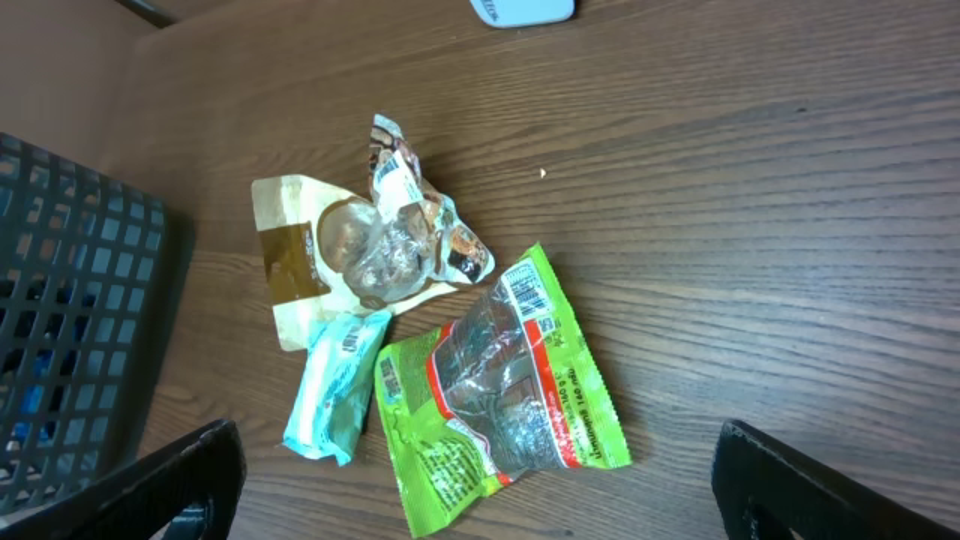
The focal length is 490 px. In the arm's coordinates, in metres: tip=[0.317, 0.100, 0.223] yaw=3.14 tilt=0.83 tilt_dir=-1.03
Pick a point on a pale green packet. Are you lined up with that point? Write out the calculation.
Pale green packet: pixel (495, 404)
Spot straight below the gripper: (667, 411)
Gap right in the picture ~ -0.096 m
Gap up in the picture ~ 0.004 m
Picture right, in the arm's axes = (cos(yaw), sin(yaw)) = (cos(3.14), sin(3.14)) = (-1.000, 0.002)
Picture up, in the arm's axes = (-sin(yaw), cos(yaw)) = (-0.002, -1.000)
Move = gap right * picture right + gap up * picture up = -0.096 * (-1.000, 0.002) + 0.004 * (-0.002, -1.000) = (0.096, -0.004) m
Target = tip + move = (0.317, 0.100) + (0.096, -0.004) = (0.413, 0.096) m
Length of the move = sqrt(0.096**2 + (-0.004)**2) = 0.096 m
Lined up (within 0.02 m)? 0.096 >= 0.02, so no
